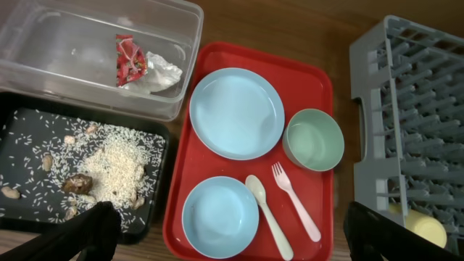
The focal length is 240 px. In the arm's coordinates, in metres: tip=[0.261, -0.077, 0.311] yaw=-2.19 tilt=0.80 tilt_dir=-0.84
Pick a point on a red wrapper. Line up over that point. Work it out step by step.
Red wrapper: at (130, 61)
Where the gripper would land: (189, 210)
Offset right in the image ≈ -0.117 m
Offset up in the image ≈ 0.240 m
Image right, in the arm's axes = (cos(yaw), sin(yaw)) = (cos(-2.19), sin(-2.19)) = (-0.580, -0.814)
Image up, in the arm's axes = (-sin(yaw), cos(yaw)) = (0.814, -0.580)
Move = offset right * image right + offset up * image up = -0.117 * (-0.580, -0.814) + 0.240 * (0.814, -0.580) = (0.263, -0.044) m
Goal = tip + move = (0.261, -0.077) + (0.263, -0.044) = (0.524, -0.121) m
Length of the move = sqrt(0.263^2 + (-0.044)^2) = 0.267 m
Already lined up (within 0.02 m)? 0.267 >= 0.02, so no
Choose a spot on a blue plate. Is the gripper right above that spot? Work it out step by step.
Blue plate: at (235, 112)
Where the gripper would land: (189, 210)
Offset right in the image ≈ 0.079 m
Offset up in the image ≈ 0.183 m
Image right, in the arm's axes = (cos(yaw), sin(yaw)) = (cos(-2.19), sin(-2.19)) = (-0.580, -0.814)
Image up, in the arm's axes = (-sin(yaw), cos(yaw)) = (0.814, -0.580)
Move = offset right * image right + offset up * image up = 0.079 * (-0.580, -0.814) + 0.183 * (0.814, -0.580) = (0.103, -0.170) m
Goal = tip + move = (0.261, -0.077) + (0.103, -0.170) = (0.364, -0.247) m
Length of the move = sqrt(0.103^2 + (-0.170)^2) = 0.199 m
Lined up (within 0.02 m)? 0.199 >= 0.02, so no
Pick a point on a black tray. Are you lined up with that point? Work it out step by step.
Black tray: at (21, 124)
Where the gripper would land: (189, 210)
Offset right in the image ≈ -0.273 m
Offset up in the image ≈ 0.127 m
Image right, in the arm's axes = (cos(yaw), sin(yaw)) = (cos(-2.19), sin(-2.19)) = (-0.580, -0.814)
Image up, in the arm's axes = (-sin(yaw), cos(yaw)) = (0.814, -0.580)
Move = offset right * image right + offset up * image up = -0.273 * (-0.580, -0.814) + 0.127 * (0.814, -0.580) = (0.262, 0.149) m
Goal = tip + move = (0.261, -0.077) + (0.262, 0.149) = (0.523, 0.072) m
Length of the move = sqrt(0.262^2 + 0.149^2) = 0.301 m
Lined up (within 0.02 m)? 0.301 >= 0.02, so no
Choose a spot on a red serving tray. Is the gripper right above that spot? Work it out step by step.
Red serving tray: at (323, 203)
Where the gripper would land: (189, 210)
Offset right in the image ≈ 0.253 m
Offset up in the image ≈ 0.014 m
Image right, in the arm's axes = (cos(yaw), sin(yaw)) = (cos(-2.19), sin(-2.19)) = (-0.580, -0.814)
Image up, in the arm's axes = (-sin(yaw), cos(yaw)) = (0.814, -0.580)
Move = offset right * image right + offset up * image up = 0.253 * (-0.580, -0.814) + 0.014 * (0.814, -0.580) = (-0.135, -0.214) m
Goal = tip + move = (0.261, -0.077) + (-0.135, -0.214) = (0.126, -0.291) m
Length of the move = sqrt((-0.135)^2 + (-0.214)^2) = 0.253 m
Lined up (within 0.02 m)? 0.253 >= 0.02, so no
